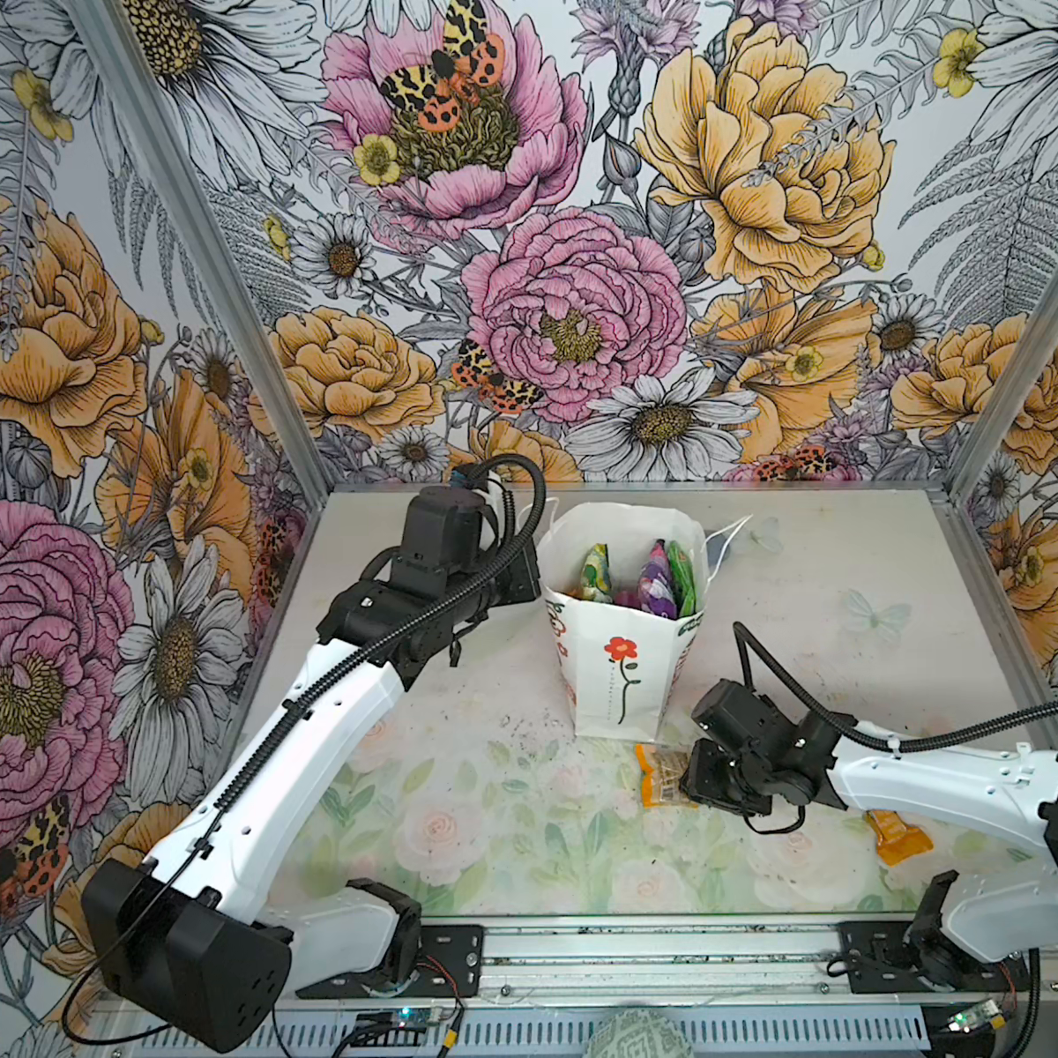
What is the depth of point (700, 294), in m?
0.986
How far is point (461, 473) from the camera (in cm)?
65.5
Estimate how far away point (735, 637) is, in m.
0.729
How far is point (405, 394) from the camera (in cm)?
111.2
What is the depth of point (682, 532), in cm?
86.2
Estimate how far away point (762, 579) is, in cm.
111.5
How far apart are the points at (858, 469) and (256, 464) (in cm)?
104.5
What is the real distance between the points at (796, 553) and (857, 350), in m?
0.341
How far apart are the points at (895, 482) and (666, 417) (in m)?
0.482
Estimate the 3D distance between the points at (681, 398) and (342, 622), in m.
0.758
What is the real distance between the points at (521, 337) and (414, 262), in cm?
18.1
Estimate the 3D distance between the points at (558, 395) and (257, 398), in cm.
47.1
